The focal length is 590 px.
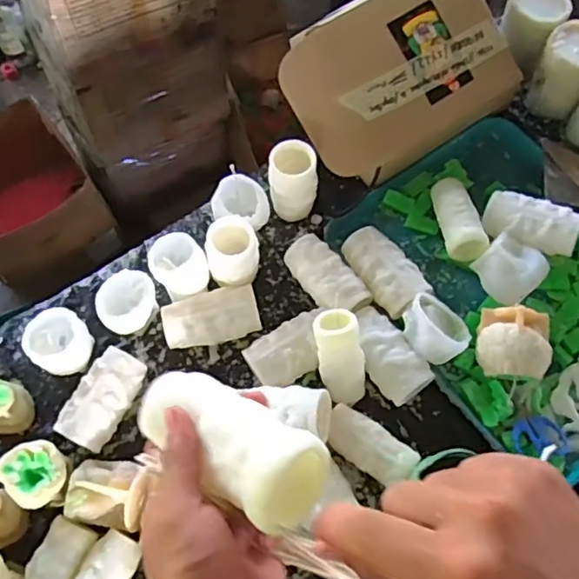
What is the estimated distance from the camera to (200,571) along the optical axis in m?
0.288

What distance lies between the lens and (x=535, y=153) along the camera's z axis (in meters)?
0.839

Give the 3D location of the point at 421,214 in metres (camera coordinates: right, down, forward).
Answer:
(0.182, -0.104, 0.821)

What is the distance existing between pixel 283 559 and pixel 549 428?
471mm

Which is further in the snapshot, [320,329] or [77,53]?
[77,53]

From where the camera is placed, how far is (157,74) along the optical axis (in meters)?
1.287

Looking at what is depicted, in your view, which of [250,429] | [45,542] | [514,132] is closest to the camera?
[250,429]

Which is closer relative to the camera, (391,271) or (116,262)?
(391,271)

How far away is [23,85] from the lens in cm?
183.6

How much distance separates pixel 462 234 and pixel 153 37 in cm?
80.7

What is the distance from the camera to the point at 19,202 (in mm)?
1577

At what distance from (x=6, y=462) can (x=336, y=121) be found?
56.4 centimetres

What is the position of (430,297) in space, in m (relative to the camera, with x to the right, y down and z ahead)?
(0.175, 0.010, 0.735)

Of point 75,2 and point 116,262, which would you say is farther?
point 75,2

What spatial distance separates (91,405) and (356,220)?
42.4 cm

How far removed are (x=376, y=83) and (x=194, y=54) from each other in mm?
653

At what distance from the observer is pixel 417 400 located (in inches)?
28.84

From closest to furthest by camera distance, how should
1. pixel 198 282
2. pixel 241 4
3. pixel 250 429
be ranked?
pixel 250 429 → pixel 198 282 → pixel 241 4

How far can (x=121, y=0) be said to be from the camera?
1117mm

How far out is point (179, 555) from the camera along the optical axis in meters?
0.290

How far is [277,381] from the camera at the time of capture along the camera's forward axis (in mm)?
716

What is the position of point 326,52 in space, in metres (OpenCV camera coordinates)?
(0.047, -0.305, 0.763)

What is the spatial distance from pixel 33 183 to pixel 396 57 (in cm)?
114.4
